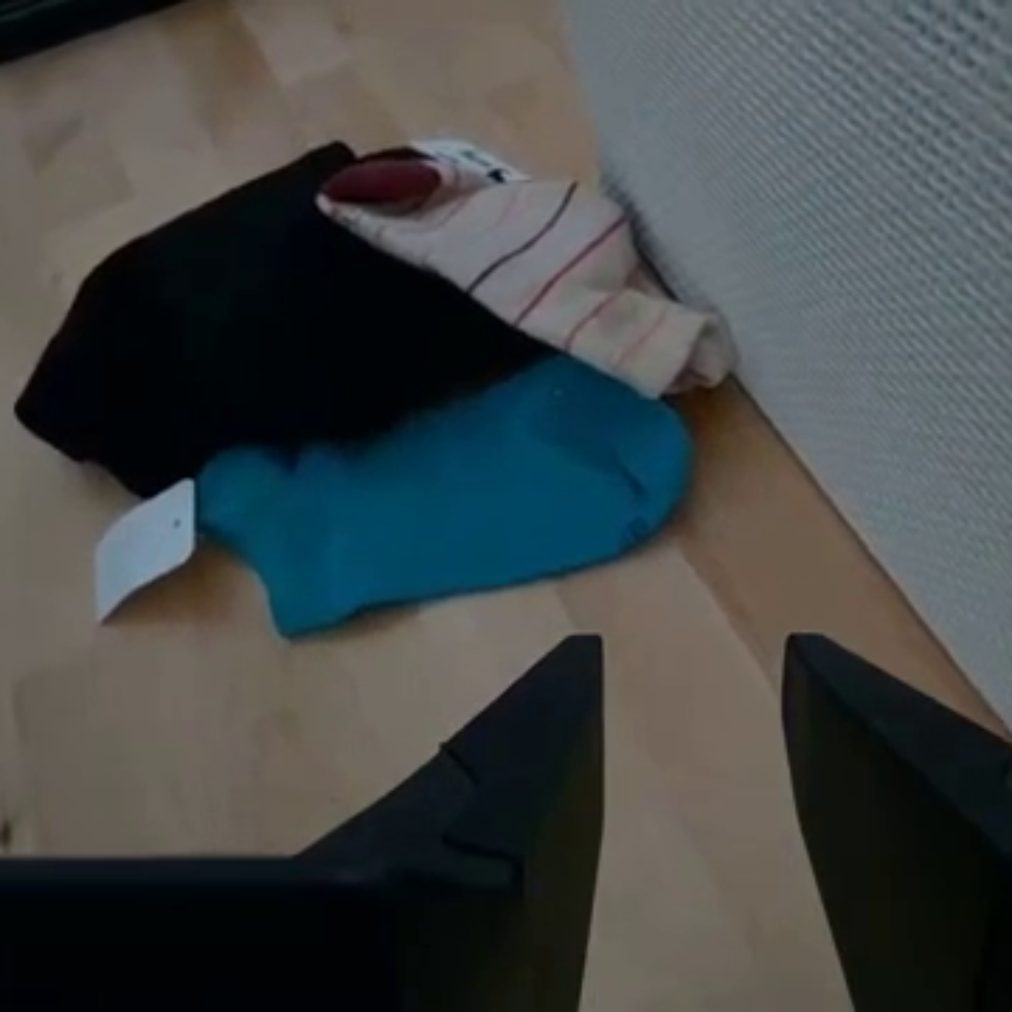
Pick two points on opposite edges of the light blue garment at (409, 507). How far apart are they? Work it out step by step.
Physical size ~ 15.7 cm
Opposite edges: (243, 556), (681, 429)
Size in the image = sqrt((681 - 243)**2 + (556 - 429)**2) = 456 px
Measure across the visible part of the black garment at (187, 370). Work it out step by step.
Physical size ~ 14.6 cm
Opposite edges: (44, 439), (406, 265)
Size in the image = sqrt((406 - 44)**2 + (439 - 265)**2) = 402 px
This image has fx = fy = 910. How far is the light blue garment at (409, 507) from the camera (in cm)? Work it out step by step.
Distance = focal length * physical size / size in the image = 910 * 15.7 / 456 = 31.3 cm
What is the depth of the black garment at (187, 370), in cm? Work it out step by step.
Distance = focal length * physical size / size in the image = 910 * 14.6 / 402 = 33.0 cm
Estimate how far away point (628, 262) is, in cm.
33.4
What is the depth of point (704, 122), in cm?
25.6
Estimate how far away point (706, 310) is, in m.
0.325
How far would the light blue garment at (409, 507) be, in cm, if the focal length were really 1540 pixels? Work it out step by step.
Distance = focal length * physical size / size in the image = 1540 * 15.7 / 456 = 53.0 cm
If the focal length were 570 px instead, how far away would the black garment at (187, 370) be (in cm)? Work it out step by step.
Distance = focal length * physical size / size in the image = 570 * 14.6 / 402 = 20.7 cm
